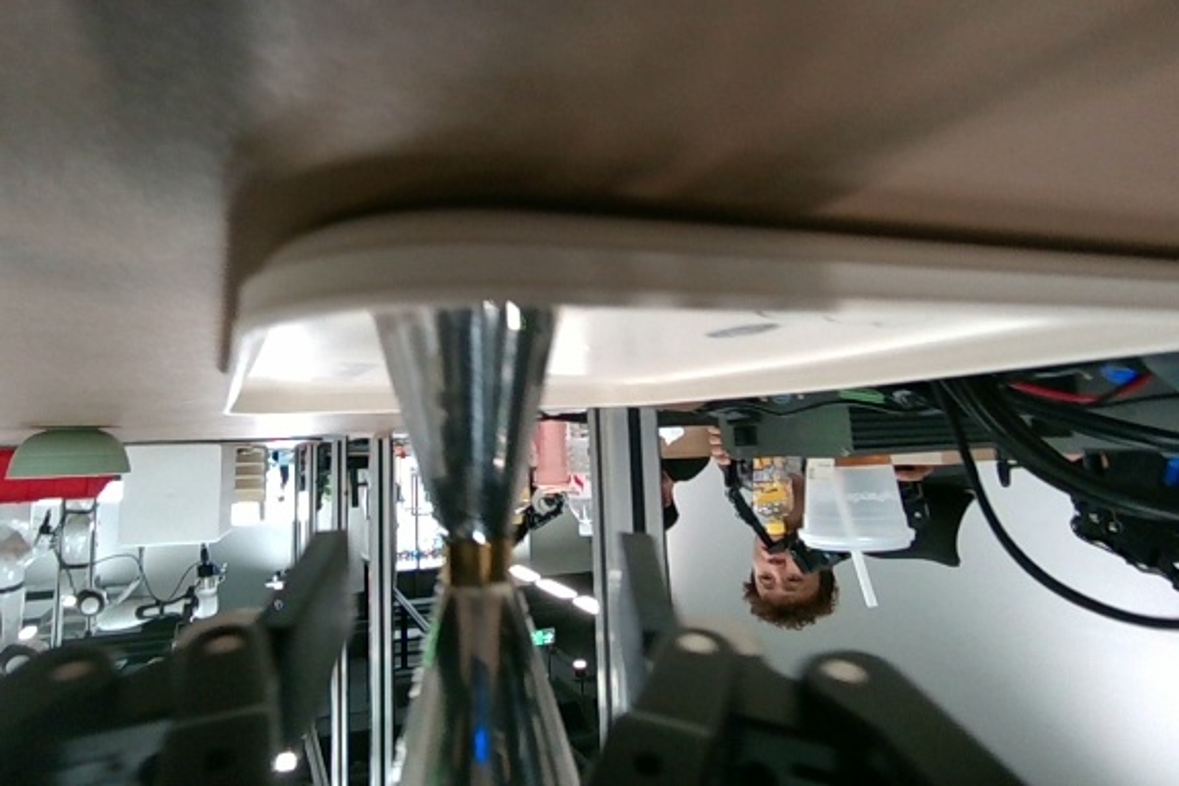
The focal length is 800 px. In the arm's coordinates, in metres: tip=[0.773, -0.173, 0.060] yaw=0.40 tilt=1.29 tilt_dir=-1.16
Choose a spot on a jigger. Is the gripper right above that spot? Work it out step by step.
Jigger: pixel (467, 367)
Going straight down, the gripper lands at: (466, 298)
Offset right in the picture ≈ 0.003 m
Offset up in the picture ≈ 0.038 m, after correcting for the viewing angle (in raw pixels, the point is below the landing spot)
Picture right, in the arm's axes = (cos(yaw), sin(yaw)) = (cos(0.40), sin(0.40)) = (0.921, 0.389)
Picture up, in the arm's axes = (-sin(yaw), cos(yaw)) = (-0.389, 0.921)
Move = offset right * picture right + offset up * picture up = 0.003 * (0.921, 0.389) + 0.038 * (-0.389, 0.921) = (-0.012, 0.036) m
Goal = tip + move = (0.773, -0.173) + (-0.012, 0.036) = (0.761, -0.137) m
Length of the move = sqrt((-0.012)^2 + 0.036^2) = 0.038 m
Lined up (within 0.02 m)? 0.038 >= 0.02, so no
